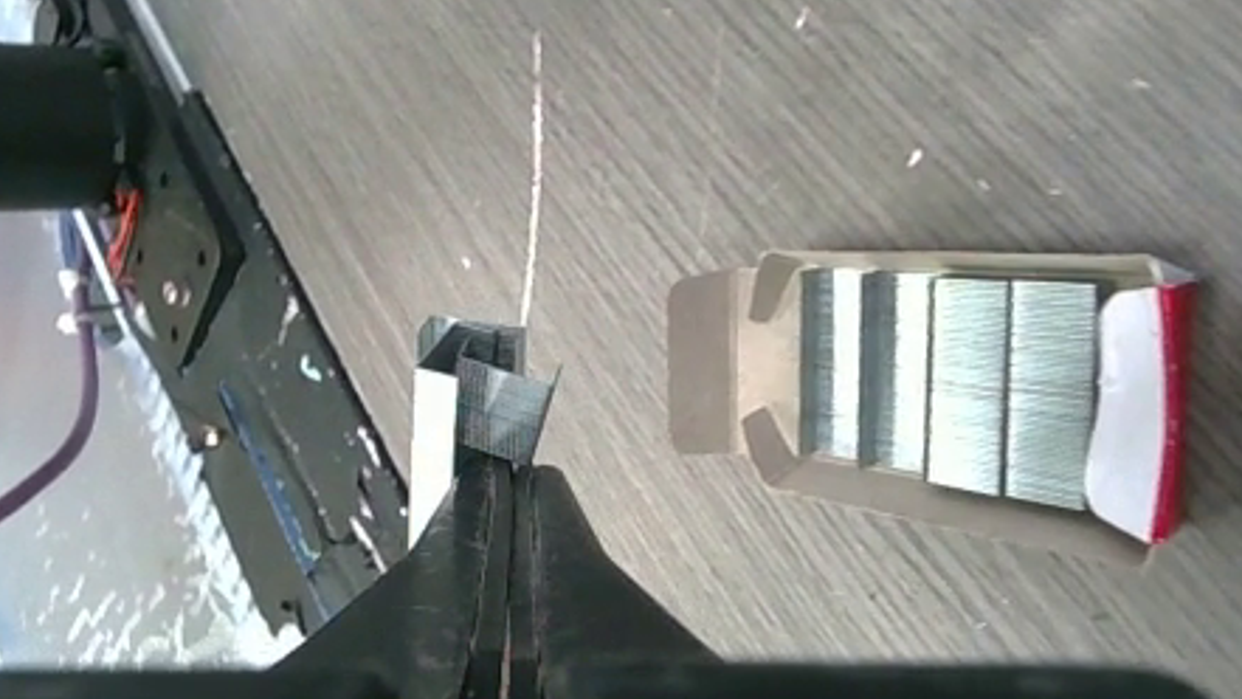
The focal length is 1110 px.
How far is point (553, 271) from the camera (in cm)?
25.9
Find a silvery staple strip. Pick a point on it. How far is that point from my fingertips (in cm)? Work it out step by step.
Where the fingertips would meet: at (512, 481), depth ≈ 14.9 cm
Silvery staple strip: at (967, 427), depth ≈ 17.6 cm
Forward = object depth − fingertip depth = 17.6 − 14.9 = 2.7 cm
Right of the fingertips ≈ 7.2 cm
Down from the fingertips ≈ -0.5 cm
Straight-line distance = √(forward² + right² + down²) = √(2.7² + 7.2² + (-0.5)²) = 7.7 cm
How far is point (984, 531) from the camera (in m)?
0.18
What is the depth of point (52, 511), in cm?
57.1
